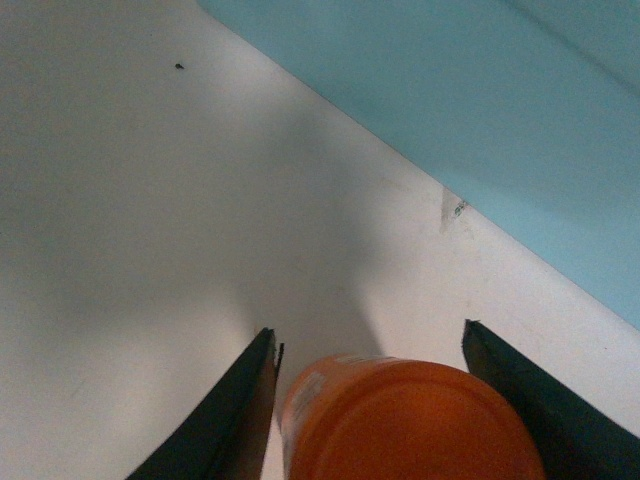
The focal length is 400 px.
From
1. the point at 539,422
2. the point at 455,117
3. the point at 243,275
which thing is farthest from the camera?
the point at 243,275

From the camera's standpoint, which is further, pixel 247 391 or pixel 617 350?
pixel 617 350

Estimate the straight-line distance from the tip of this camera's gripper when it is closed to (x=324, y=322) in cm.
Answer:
5.2

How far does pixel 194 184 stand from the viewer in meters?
0.16

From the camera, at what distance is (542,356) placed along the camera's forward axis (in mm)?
160

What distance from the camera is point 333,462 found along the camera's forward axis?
0.07m

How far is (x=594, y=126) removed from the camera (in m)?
0.10

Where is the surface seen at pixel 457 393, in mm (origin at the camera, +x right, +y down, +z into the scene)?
(25, 27, 73)

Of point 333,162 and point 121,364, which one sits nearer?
point 121,364

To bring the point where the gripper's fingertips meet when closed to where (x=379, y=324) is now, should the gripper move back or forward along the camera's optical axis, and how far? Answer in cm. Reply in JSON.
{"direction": "forward", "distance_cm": 5.4}

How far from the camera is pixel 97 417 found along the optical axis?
133 mm

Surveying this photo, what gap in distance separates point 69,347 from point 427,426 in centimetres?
12.6

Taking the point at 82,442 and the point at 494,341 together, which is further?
the point at 82,442

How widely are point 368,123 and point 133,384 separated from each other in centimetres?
13.2

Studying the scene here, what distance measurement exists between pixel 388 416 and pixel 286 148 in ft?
0.40

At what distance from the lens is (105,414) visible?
0.13 m

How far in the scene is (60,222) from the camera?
0.486ft

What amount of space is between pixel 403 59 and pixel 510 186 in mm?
57

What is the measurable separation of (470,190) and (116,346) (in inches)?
5.65

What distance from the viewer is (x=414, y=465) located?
68 millimetres

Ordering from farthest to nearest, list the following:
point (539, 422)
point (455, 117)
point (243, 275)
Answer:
point (243, 275) → point (455, 117) → point (539, 422)

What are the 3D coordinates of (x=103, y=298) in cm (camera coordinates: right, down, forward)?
(-7.9, 1.9, 14.3)

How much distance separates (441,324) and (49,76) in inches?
7.44

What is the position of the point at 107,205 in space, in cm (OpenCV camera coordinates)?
(-8.2, -1.5, 15.2)

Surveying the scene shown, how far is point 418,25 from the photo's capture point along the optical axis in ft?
0.34

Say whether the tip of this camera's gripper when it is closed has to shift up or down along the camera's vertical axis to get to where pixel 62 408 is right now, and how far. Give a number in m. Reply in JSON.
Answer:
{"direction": "down", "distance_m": 0.033}

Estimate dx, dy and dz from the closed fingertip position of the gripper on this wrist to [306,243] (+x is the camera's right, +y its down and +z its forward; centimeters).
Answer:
(-1.3, -2.3, 5.8)
